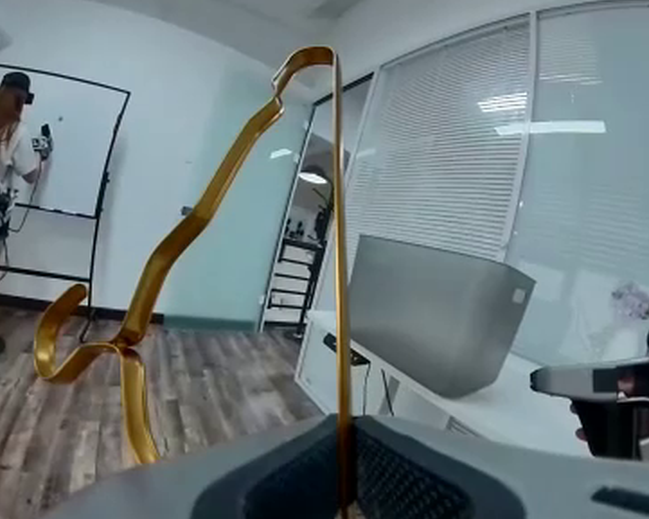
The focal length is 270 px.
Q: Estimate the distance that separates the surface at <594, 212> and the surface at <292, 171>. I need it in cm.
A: 238.3 cm
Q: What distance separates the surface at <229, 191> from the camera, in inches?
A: 90.9 in
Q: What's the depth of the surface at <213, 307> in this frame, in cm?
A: 233.3 cm
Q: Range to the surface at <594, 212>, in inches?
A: 25.8 in
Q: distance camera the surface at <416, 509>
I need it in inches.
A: 2.3 in
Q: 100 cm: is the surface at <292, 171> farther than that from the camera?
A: Yes
